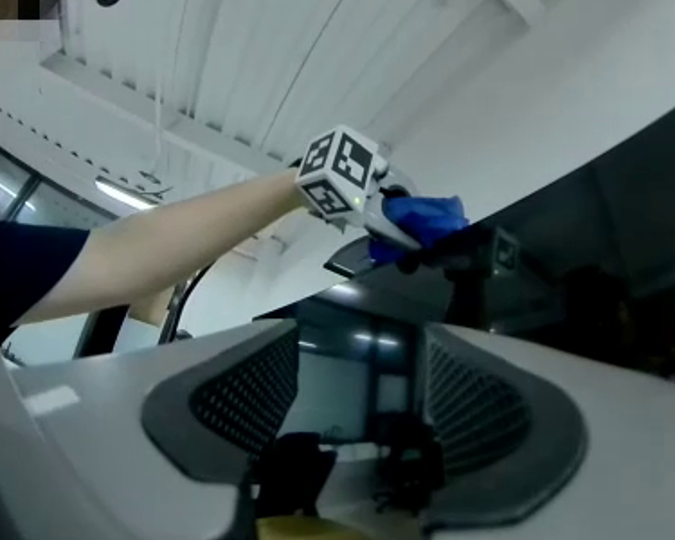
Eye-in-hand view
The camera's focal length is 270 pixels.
Prompt: camera to the blue cloth near [416, 218] distance pls
Response: 0.3 meters

Prompt: Is the point at [324, 47] nearer to the point the photo was taken from than the point at [233, 144]? Return a boolean.
Response: True

Prompt: How far off is the point at [292, 288] from whoever took this picture?
Response: 2.4 meters

